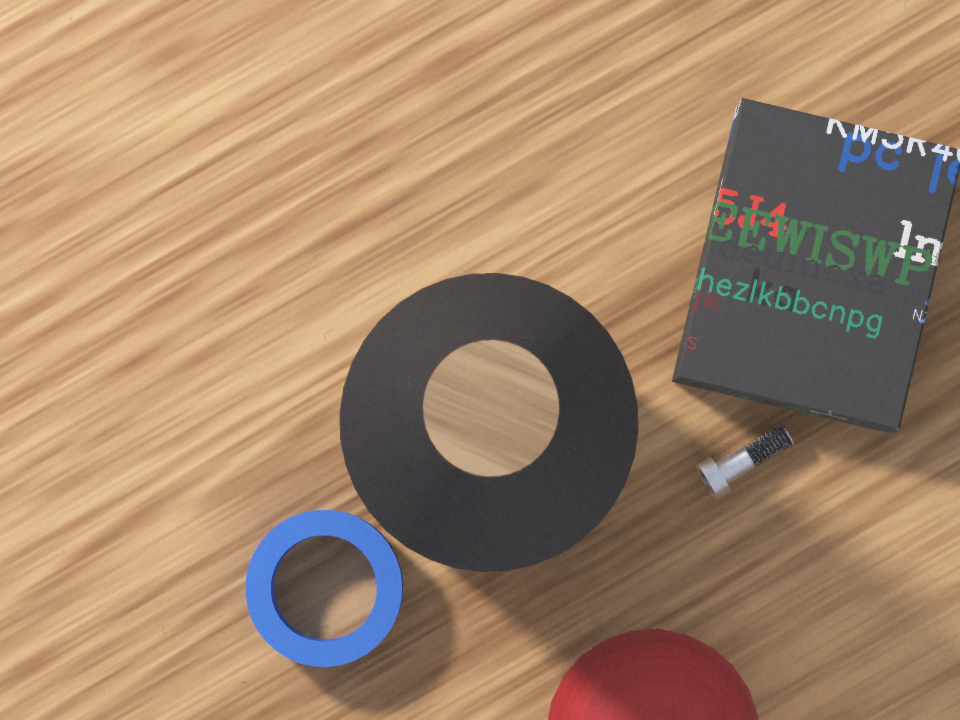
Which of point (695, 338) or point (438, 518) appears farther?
point (695, 338)

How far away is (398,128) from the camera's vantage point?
106.5 cm

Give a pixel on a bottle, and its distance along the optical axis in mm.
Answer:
(488, 422), 760 mm

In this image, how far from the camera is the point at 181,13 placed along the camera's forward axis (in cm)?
106.7

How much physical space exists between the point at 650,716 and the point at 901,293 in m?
0.150

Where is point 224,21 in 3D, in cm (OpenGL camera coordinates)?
(-7.9, 10.5, -106.7)

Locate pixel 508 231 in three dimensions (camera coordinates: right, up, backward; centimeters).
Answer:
(0.9, 4.0, -106.4)

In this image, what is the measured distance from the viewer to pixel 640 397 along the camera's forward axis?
1.062 m

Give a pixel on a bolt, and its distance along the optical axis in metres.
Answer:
[741,461], 1.051 metres

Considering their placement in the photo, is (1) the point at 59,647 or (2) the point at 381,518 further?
(1) the point at 59,647

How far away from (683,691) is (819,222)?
148 mm

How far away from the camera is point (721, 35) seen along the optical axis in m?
1.067

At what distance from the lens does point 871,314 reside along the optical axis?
103.6 centimetres

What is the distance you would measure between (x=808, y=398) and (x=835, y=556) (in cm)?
5.6

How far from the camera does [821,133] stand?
1039 millimetres

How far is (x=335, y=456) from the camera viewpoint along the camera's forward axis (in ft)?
3.480

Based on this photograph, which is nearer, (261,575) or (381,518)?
(381,518)

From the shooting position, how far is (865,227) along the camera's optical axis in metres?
1.037

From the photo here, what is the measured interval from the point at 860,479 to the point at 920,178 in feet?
0.313
